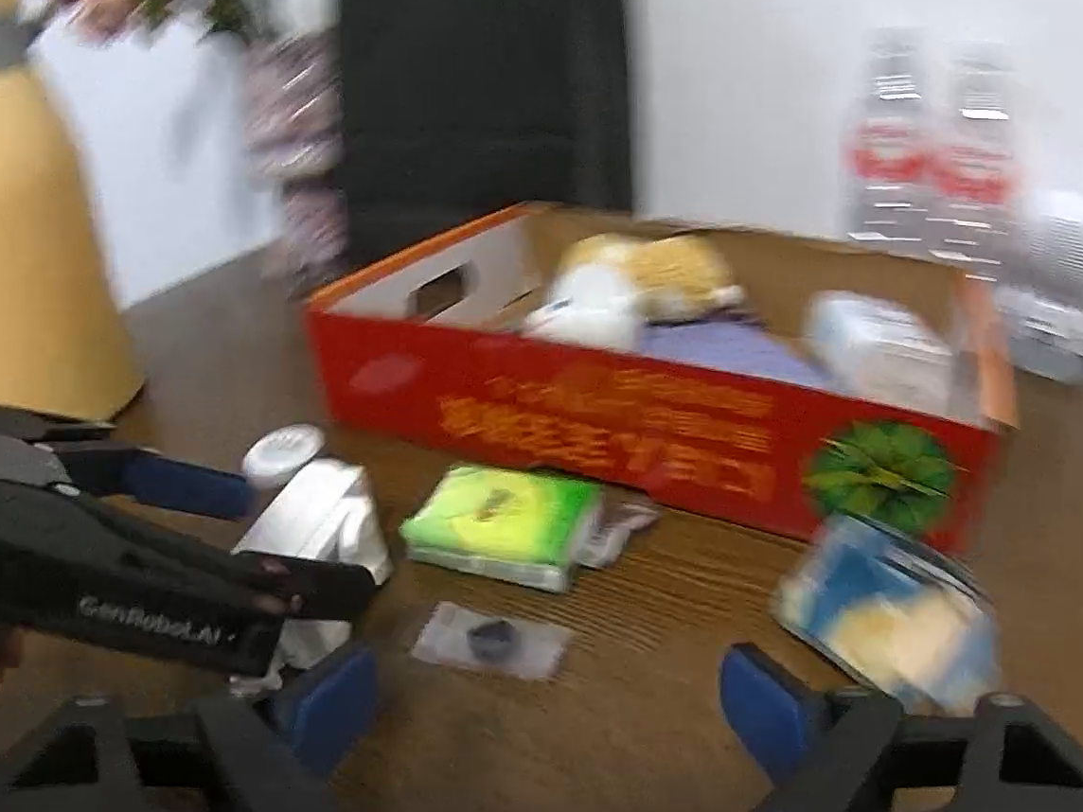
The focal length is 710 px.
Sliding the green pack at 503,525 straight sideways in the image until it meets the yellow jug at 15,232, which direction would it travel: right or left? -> Left
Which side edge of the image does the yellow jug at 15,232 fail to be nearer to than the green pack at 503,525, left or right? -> Right
